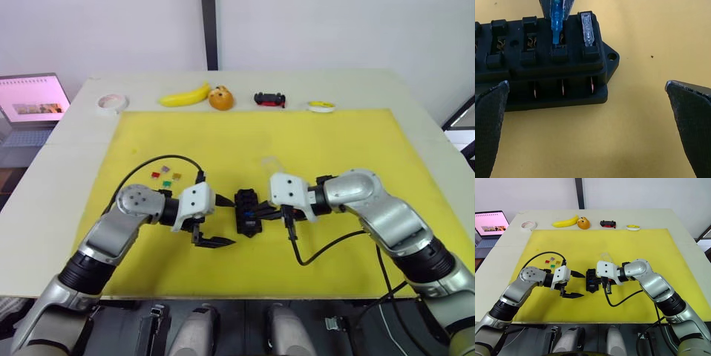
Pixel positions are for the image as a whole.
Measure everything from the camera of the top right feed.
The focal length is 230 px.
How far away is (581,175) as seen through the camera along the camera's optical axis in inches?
4.60

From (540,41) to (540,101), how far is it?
3.2 centimetres

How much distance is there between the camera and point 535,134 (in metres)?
0.125

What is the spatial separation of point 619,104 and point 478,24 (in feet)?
0.300

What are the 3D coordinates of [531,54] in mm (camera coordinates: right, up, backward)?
(-30, 16, -109)

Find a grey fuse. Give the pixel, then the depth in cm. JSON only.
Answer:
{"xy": [586, 30], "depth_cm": 11.7}

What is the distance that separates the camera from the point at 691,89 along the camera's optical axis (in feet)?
0.287

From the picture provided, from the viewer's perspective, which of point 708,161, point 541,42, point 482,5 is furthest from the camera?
point 482,5

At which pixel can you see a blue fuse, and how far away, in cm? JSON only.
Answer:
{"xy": [556, 16], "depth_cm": 11.6}

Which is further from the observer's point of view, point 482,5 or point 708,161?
point 482,5

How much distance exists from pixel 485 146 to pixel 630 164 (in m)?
0.070

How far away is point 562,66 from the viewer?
0.111 meters

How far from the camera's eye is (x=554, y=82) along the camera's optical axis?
121 mm

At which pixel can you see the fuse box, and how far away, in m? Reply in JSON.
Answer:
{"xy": [517, 60], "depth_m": 0.113}

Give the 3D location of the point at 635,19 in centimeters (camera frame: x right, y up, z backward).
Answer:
(3.0, 5.0, -16.9)

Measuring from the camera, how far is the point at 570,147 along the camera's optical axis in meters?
0.123

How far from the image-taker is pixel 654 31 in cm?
16.3

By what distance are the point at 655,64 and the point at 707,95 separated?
0.071 m

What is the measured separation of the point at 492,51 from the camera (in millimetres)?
118

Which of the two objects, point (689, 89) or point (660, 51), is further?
point (660, 51)
